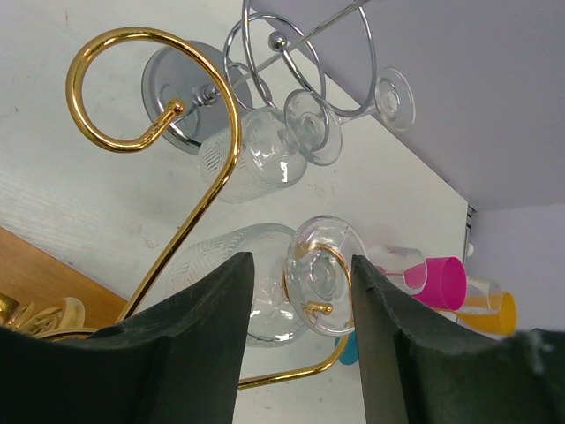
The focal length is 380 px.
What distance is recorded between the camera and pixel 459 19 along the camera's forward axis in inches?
19.86

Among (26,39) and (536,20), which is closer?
(26,39)

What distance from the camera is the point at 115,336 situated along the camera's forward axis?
71 mm

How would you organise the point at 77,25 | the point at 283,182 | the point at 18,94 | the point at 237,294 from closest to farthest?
1. the point at 237,294
2. the point at 283,182
3. the point at 18,94
4. the point at 77,25

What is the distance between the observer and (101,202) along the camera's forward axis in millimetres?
431

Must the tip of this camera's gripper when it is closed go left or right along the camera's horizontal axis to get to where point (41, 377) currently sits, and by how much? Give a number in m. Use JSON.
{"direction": "left", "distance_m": 0.033}

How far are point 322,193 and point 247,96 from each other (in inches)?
7.88

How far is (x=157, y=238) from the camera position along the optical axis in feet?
1.524

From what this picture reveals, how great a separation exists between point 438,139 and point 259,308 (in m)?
0.712

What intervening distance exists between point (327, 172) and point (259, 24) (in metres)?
0.255

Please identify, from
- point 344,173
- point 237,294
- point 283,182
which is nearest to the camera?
point 237,294

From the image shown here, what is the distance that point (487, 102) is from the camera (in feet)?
2.076

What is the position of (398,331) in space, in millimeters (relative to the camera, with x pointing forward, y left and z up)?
(72, -23, -23)

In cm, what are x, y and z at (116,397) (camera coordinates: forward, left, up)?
(5.5, 2.3, -2.6)

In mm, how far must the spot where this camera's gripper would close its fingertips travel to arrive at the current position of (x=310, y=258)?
22

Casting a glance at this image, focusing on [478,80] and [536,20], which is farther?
[478,80]

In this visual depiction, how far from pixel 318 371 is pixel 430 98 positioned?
61.9 cm

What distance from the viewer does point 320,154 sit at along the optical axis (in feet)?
0.947

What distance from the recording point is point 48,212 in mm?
400

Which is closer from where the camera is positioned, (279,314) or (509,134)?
(279,314)

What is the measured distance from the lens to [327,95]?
2.210 feet

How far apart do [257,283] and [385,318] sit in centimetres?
9.7

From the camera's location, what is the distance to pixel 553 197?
85.0 cm

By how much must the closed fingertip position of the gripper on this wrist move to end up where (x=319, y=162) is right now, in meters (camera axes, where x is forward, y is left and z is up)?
(0.141, -0.021, 0.057)

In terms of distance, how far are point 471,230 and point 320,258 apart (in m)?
0.987

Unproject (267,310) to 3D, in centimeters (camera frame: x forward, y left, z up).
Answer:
(17.2, 0.7, -4.4)

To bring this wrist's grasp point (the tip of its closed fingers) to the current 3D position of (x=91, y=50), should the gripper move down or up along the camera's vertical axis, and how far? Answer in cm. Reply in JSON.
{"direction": "up", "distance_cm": 6.6}
